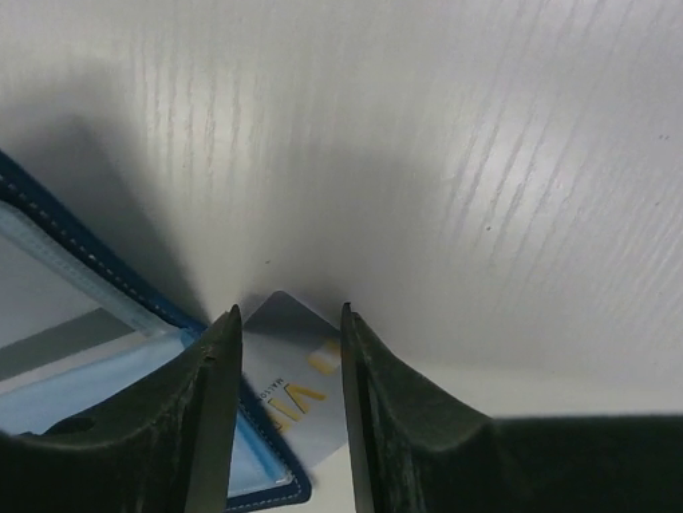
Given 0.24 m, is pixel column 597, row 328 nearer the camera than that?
Yes
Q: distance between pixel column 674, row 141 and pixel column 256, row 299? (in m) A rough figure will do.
0.11 m
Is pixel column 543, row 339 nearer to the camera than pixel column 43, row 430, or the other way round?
Pixel column 543, row 339
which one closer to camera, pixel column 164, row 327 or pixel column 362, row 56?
Pixel column 362, row 56
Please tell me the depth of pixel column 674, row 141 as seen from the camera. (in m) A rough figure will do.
0.11 m
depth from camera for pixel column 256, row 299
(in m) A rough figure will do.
0.14 m
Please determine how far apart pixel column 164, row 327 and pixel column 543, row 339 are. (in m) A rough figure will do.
0.10 m
